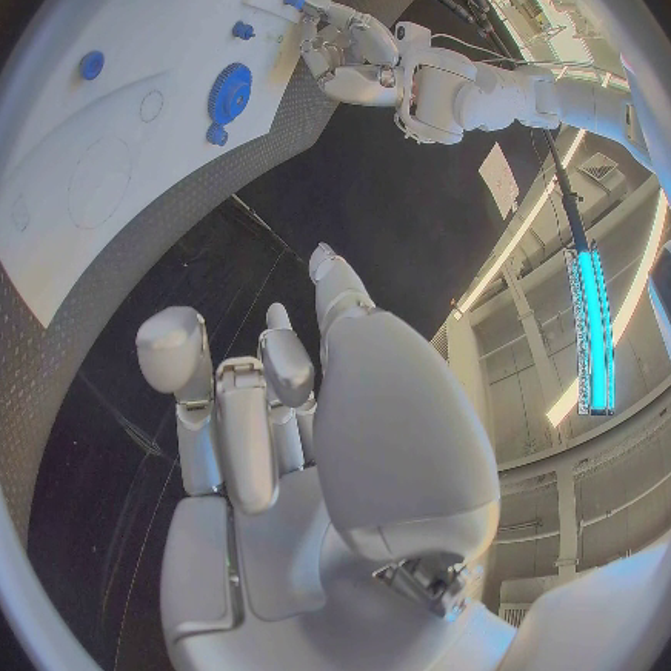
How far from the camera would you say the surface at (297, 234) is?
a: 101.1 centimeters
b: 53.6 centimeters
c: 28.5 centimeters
a
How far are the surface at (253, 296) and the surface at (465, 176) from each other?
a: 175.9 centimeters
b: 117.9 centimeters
b
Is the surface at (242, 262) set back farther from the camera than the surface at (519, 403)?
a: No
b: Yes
a
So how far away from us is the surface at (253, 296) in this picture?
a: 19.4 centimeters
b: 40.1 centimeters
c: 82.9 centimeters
c
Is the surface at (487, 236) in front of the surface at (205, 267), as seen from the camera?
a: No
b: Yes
a
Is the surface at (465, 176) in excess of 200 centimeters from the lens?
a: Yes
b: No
b
